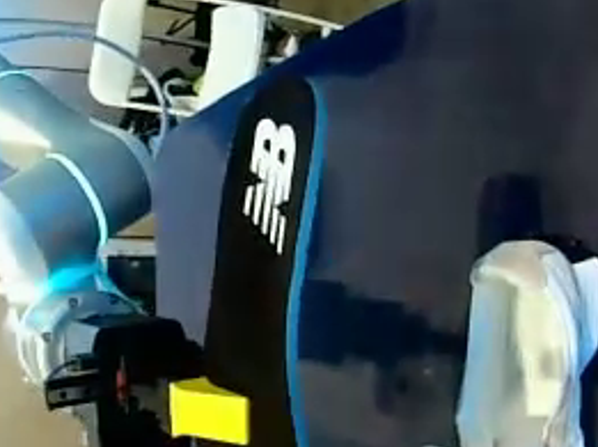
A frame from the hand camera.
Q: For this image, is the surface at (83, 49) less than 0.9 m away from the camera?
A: Nope.
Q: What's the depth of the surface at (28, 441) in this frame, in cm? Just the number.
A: 205.7
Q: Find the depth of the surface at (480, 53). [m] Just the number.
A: 0.436
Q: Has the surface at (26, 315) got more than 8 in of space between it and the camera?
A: Yep.
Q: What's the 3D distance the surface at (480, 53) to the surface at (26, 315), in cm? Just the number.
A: 49.1
